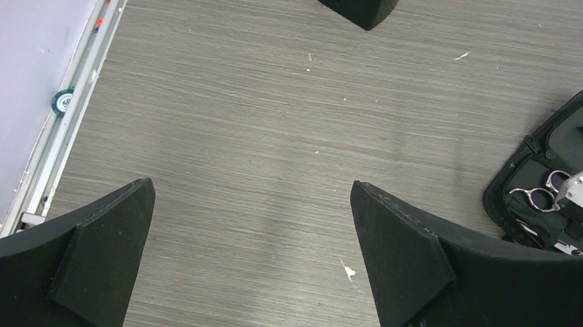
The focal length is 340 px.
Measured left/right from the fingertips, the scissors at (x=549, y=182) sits 0.31m right.
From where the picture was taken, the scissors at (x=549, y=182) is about 0.35m away.
